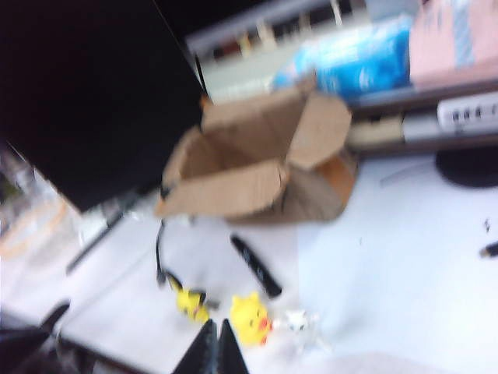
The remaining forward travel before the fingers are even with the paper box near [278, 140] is 15.7 inches.
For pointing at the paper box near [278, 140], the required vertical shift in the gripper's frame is down.
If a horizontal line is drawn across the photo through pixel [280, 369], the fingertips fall above it.
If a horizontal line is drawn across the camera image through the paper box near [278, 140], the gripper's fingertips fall below it.
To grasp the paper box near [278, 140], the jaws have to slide right.
